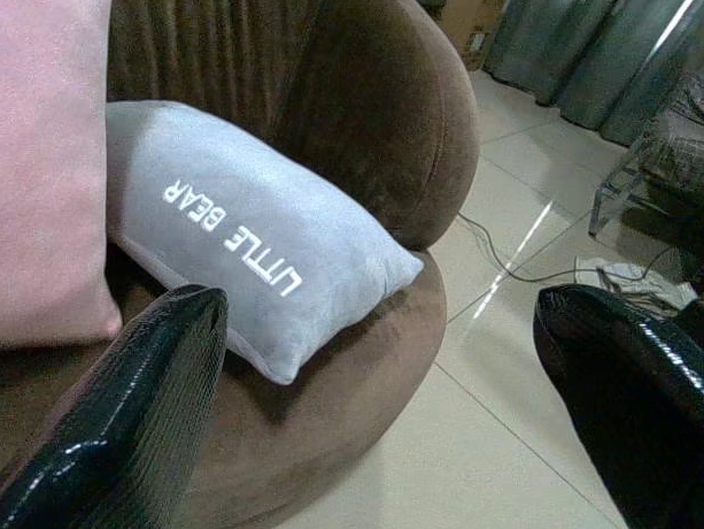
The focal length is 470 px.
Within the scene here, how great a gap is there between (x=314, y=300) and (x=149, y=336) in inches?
12.47

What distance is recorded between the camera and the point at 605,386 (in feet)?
0.260

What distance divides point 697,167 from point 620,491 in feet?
5.656

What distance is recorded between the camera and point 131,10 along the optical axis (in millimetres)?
636

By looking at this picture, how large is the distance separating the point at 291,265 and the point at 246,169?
11.5 centimetres

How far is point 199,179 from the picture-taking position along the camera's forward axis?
422mm

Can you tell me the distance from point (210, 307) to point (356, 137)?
647mm

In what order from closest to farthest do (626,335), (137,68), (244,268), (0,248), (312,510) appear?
(626,335), (0,248), (244,268), (137,68), (312,510)

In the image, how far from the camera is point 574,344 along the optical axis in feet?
0.285

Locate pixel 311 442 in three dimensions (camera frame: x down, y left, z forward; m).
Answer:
(0.183, 0.042, 0.482)

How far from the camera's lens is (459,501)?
853mm

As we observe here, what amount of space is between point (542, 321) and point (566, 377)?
0.041 ft

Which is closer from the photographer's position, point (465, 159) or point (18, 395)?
point (18, 395)

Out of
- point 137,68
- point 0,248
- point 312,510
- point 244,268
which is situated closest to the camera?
point 0,248

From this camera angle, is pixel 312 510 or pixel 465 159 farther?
pixel 312 510

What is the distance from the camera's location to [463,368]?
3.553 ft

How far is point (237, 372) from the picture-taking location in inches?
18.36

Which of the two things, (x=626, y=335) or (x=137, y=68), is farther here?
(x=137, y=68)

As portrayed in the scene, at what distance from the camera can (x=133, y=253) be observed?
0.438 m

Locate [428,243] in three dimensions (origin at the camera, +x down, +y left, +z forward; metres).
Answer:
(-0.034, -0.122, 0.748)

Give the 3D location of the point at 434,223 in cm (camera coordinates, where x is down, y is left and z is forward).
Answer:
(-6.2, -12.4, 70.8)

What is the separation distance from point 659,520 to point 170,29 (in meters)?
0.767

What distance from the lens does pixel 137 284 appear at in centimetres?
48.9
